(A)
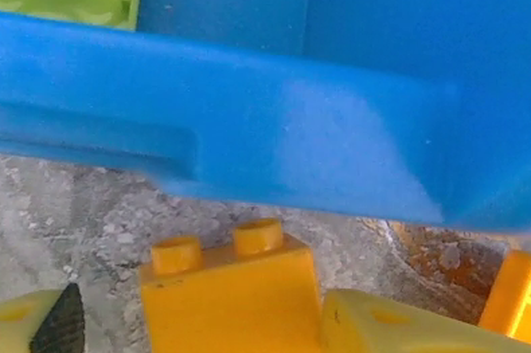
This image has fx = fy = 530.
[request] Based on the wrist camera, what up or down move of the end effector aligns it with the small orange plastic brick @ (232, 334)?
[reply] 0.3 cm down
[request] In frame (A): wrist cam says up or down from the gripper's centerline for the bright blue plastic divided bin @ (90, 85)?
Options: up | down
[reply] up
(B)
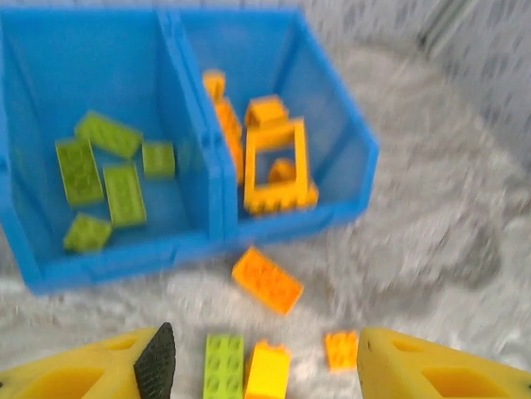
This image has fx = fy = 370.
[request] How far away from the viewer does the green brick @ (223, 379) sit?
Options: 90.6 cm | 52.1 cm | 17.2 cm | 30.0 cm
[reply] 30.0 cm
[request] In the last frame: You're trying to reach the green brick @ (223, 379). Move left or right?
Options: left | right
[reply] left
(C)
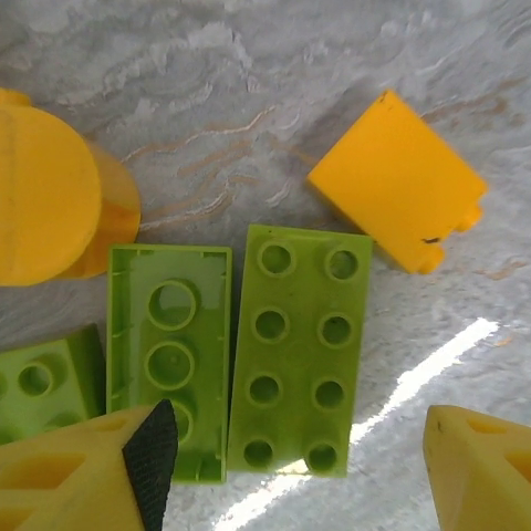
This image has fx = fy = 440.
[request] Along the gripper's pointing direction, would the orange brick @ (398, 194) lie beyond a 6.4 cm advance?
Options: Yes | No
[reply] No
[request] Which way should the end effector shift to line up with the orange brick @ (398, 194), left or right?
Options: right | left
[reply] right
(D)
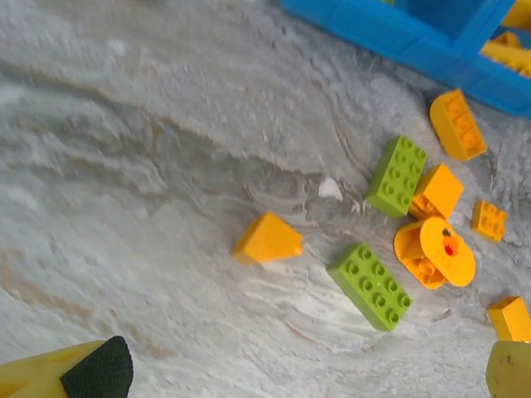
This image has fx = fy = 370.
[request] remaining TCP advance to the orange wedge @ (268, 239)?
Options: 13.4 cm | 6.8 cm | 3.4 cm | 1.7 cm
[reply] 13.4 cm
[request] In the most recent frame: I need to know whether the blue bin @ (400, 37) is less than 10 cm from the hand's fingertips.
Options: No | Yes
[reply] No
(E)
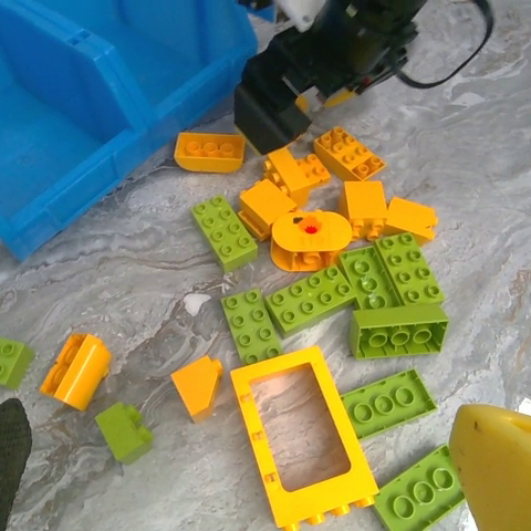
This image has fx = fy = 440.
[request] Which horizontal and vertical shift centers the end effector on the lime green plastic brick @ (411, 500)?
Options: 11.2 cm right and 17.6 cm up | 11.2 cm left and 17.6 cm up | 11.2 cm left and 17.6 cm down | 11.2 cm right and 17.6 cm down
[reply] 11.2 cm right and 17.6 cm down
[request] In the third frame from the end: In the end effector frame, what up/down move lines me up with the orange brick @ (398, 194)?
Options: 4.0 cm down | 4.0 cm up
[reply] 4.0 cm up
